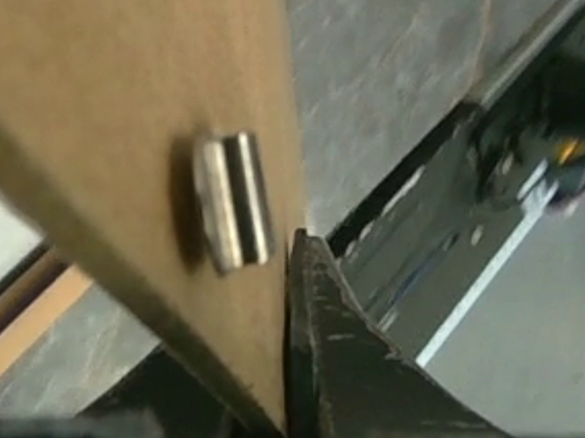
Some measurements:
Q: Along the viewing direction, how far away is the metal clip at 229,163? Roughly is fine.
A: 8 centimeters
